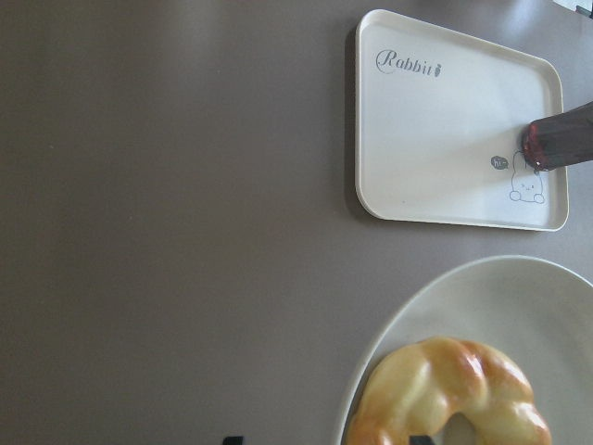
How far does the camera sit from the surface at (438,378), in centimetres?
18.2 cm
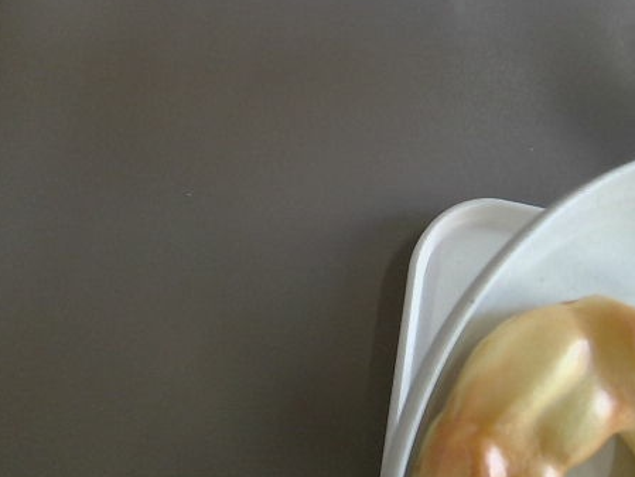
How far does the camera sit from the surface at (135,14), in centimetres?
27.3 cm
